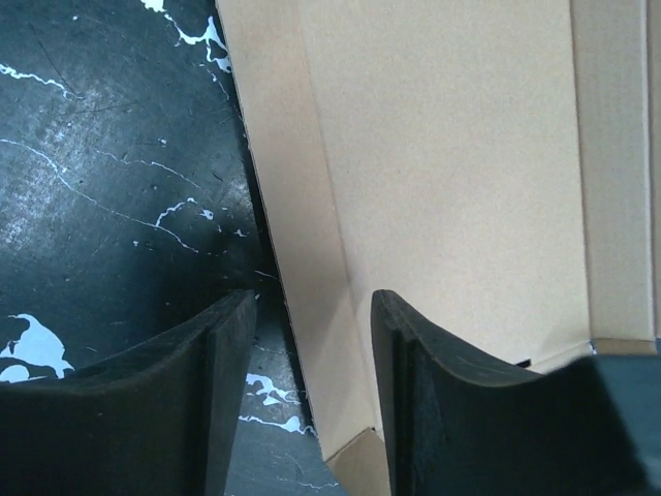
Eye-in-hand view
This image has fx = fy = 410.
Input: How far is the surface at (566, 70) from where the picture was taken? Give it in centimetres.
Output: approx. 19.0 cm
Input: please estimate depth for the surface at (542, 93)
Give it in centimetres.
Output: approx. 18.7 cm
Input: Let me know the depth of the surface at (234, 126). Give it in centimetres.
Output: approx. 14.4 cm
